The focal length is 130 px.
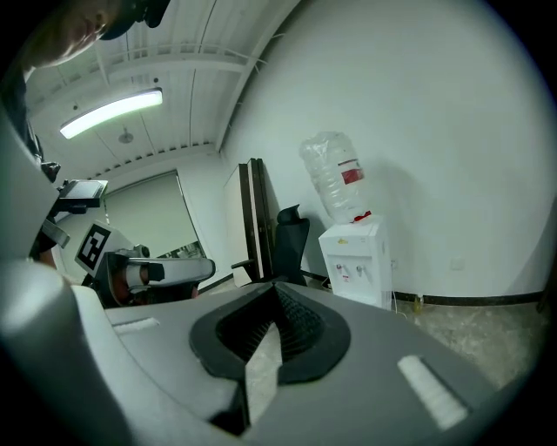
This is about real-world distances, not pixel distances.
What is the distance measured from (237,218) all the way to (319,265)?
1.151 meters

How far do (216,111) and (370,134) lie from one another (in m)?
2.133

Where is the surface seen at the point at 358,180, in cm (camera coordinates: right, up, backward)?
(35.6, 17.8, -52.0)

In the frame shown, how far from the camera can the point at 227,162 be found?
2401 millimetres

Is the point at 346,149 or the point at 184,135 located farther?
the point at 184,135

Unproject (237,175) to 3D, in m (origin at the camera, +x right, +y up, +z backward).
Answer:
(-0.506, 0.562, -1.550)

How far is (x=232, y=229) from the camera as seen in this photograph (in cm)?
181.7

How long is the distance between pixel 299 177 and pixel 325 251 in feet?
2.623

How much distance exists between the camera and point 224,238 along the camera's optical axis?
239.3 centimetres

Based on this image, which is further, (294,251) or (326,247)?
(294,251)

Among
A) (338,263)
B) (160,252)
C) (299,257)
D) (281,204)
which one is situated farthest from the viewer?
(160,252)

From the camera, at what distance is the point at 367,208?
54.3cm

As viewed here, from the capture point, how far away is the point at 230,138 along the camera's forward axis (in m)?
2.051

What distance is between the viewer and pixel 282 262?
3.819 feet

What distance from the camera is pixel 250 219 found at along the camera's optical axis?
1488 mm

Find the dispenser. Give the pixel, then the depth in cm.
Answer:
(357,257), 54.7 cm

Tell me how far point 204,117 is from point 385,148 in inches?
93.34

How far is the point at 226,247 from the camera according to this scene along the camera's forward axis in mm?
2395
